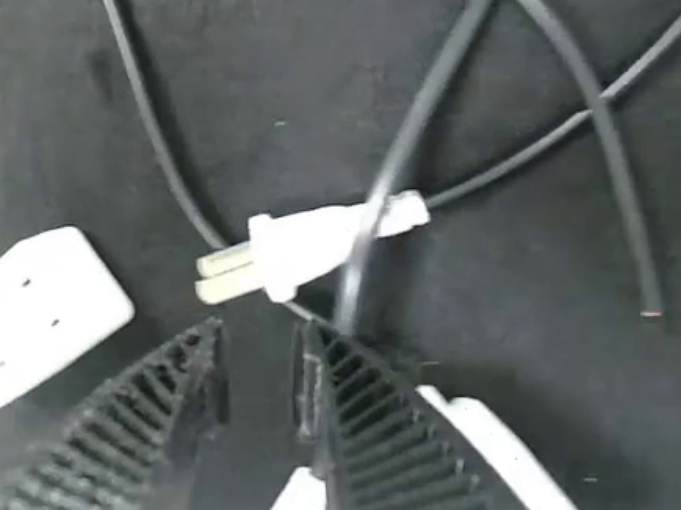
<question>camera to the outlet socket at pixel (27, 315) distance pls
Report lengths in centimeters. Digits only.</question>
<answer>17.0</answer>
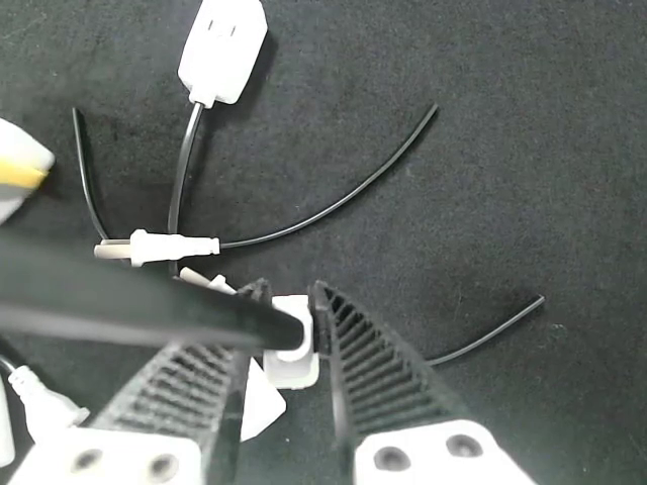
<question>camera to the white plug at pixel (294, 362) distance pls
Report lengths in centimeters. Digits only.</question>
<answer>11.6</answer>
